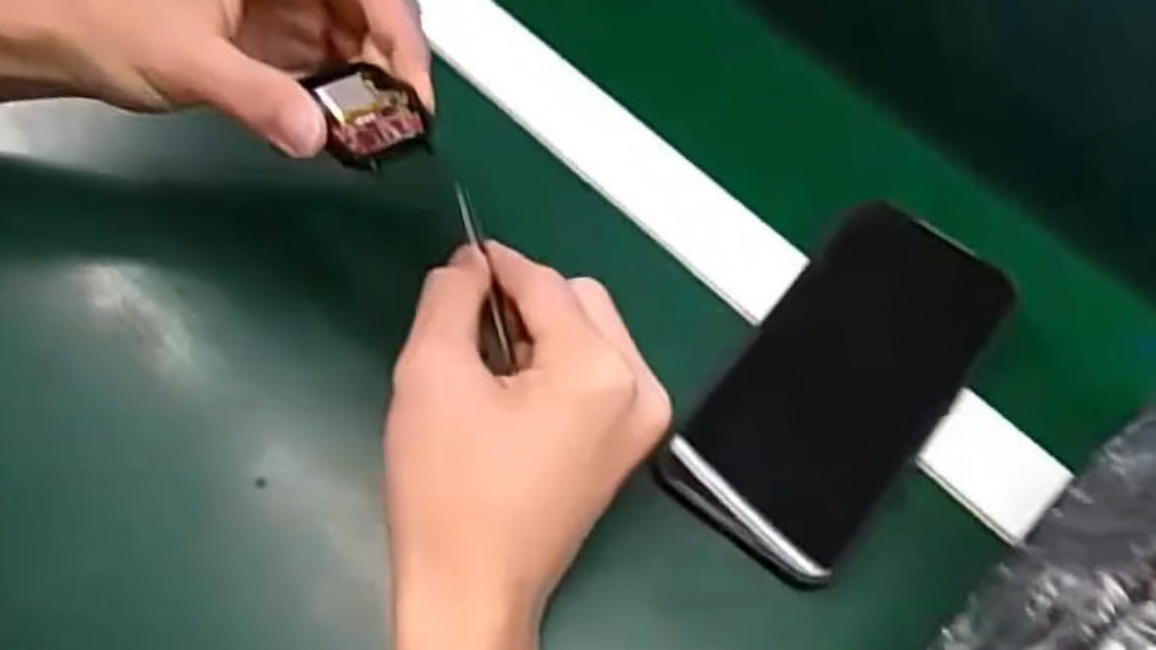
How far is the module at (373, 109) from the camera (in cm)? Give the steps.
Edges: (337, 65), (378, 169)
Actual span across the line of sight ≈ 3.7 cm
Span in pixels = sqrt((378 - 337)^2 + (169 - 65)^2) = 112 px
Focal length ≈ 1030 px
Depth = focal length * actual span / span in pixels = 1030 * 3.7 / 112 = 34.0 cm
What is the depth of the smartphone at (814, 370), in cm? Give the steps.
Edges: (944, 236), (729, 536)
Actual span across the line of sight ≈ 14.7 cm
Span in pixels = sqrt((944 - 729)^2 + (536 - 236)^2) = 369 px
Depth = focal length * actual span / span in pixels = 1030 * 14.7 / 369 = 41.0 cm
